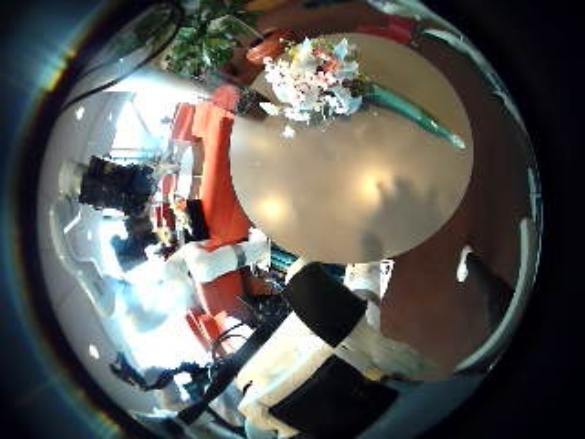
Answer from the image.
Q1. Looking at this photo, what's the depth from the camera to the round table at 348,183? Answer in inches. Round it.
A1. 13 inches

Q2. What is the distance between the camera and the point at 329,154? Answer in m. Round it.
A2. 0.34 metres

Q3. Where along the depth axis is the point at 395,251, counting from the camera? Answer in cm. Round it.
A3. 27 centimetres

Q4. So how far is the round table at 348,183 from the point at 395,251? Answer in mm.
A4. 202 millimetres

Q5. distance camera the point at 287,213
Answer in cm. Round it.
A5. 44 centimetres

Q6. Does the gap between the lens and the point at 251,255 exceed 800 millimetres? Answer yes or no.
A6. no

